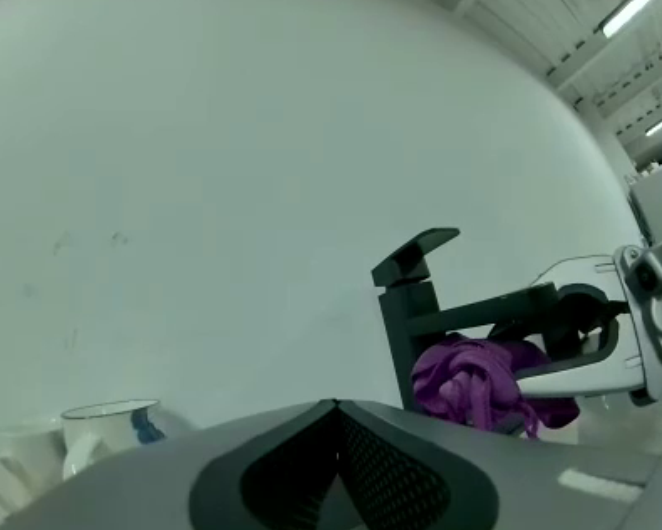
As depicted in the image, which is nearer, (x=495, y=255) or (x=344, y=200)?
(x=344, y=200)

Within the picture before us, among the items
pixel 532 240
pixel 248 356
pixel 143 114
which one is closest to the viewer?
pixel 248 356

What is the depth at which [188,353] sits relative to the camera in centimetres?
20.5

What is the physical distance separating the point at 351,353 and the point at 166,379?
7.05 inches

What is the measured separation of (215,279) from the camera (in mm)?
233

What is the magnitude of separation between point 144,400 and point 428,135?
540mm

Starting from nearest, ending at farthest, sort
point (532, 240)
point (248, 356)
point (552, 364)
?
point (552, 364) → point (248, 356) → point (532, 240)

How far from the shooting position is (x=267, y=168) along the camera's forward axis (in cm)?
29.0

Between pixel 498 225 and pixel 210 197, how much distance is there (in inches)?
17.75

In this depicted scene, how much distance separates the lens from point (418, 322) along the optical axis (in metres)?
0.198

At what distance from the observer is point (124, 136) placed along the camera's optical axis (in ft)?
0.809

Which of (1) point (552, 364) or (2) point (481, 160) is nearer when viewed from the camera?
(1) point (552, 364)

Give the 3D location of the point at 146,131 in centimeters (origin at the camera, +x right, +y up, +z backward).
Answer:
(-22.9, 16.8, -25.8)

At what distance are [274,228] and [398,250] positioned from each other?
13.3 centimetres

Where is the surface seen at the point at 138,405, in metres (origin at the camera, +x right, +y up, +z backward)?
(-0.146, -0.103, -0.148)

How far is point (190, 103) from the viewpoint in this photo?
0.289 metres

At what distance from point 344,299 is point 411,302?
77 mm

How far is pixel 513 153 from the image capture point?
1.679ft

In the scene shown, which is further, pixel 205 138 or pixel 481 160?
pixel 481 160

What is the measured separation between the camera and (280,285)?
25.1 cm

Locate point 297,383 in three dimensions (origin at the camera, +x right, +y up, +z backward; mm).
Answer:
(-33, -113, -226)

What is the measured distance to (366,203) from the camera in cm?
31.7

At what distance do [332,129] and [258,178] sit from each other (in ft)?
0.460
